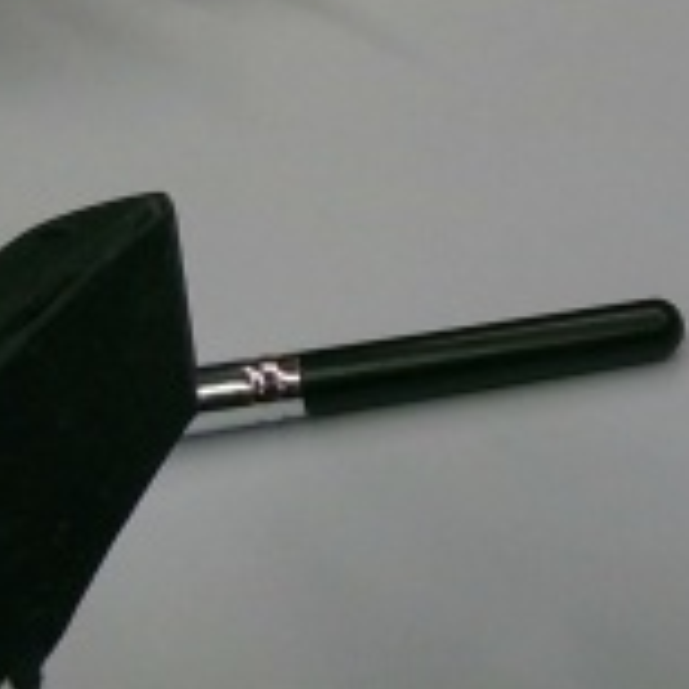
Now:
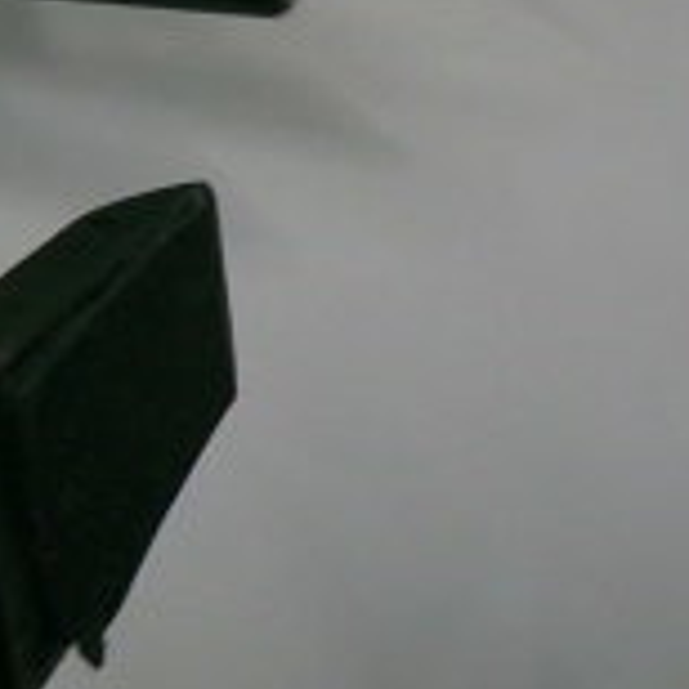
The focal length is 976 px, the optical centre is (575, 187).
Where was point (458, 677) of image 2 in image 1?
[271, 665]
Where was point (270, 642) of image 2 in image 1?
[91, 658]
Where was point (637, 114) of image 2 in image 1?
[458, 122]
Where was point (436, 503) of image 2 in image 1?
[253, 508]
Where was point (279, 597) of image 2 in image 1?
[100, 615]
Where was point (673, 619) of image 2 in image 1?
[476, 583]
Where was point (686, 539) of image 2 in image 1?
[491, 508]
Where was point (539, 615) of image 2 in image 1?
[349, 597]
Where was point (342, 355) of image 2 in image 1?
hidden
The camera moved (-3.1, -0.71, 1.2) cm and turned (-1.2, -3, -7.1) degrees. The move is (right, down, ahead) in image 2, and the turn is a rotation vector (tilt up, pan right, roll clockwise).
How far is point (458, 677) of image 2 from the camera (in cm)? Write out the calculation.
Same point in image 1: (271, 665)
Lens distortion: small
Without the rotation = (271, 665) rotated by (1.2, 3, 7.1) degrees = (275, 596)
Parallax in x = 275 - 458 = -183 px
Pixels from centre = 275 - 575 = -300 px
Depth = (focal length × move right - pixels from centre × move ahead) / parallax = (976 × (-3.1) - (-300) × 1.2) / (-183) = (-3025.6 - (-360)) / (-183) = -2665.6 / (-183) = 14.6 cm
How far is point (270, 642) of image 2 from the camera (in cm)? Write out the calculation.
Same point in image 1: (91, 658)
Lens distortion: small
Without the rotation = (91, 658) rotated by (1.2, 3, 7.1) degrees = (106, 564)
Parallax in x = 106 - 270 = -164 px
Pixels from centre = 106 - 575 = -469 px
Depth = (focal length × move right - pixels from centre × move ahead) / parallax = (976 × (-3.1) - (-469) × 1.2) / (-164) = (-3025.6 - (-562.8)) / (-164) = -2462.8 / (-164) = 15.0 cm
